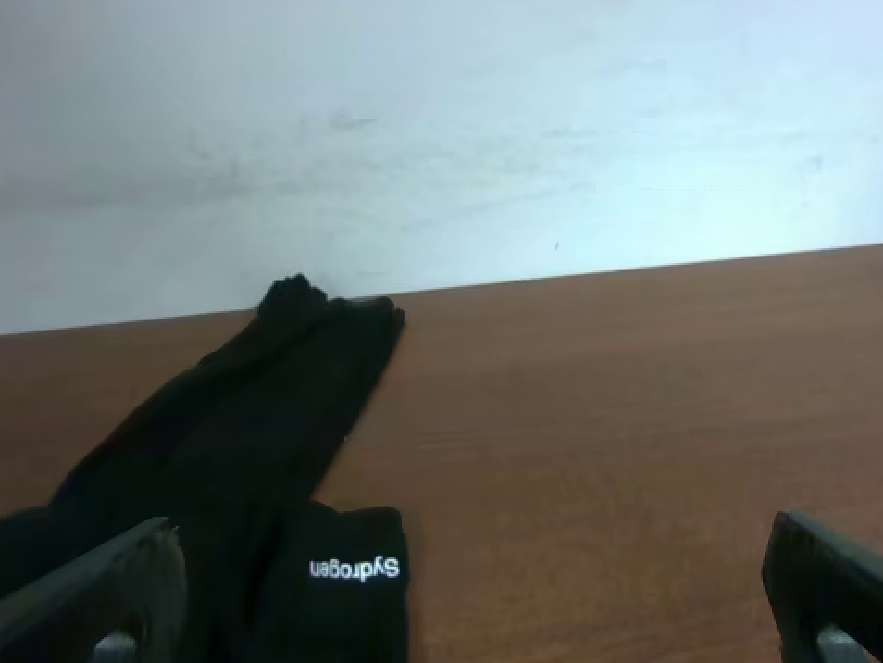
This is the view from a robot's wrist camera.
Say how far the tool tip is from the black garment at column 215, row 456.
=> 32.8 cm.
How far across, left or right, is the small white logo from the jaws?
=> Left by 4.7 cm.
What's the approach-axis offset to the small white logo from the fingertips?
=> 15.3 cm.
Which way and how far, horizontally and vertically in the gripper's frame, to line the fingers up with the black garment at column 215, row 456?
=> Left by 16.5 cm and down by 16.2 cm.
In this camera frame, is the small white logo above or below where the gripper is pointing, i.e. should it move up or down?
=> Down.
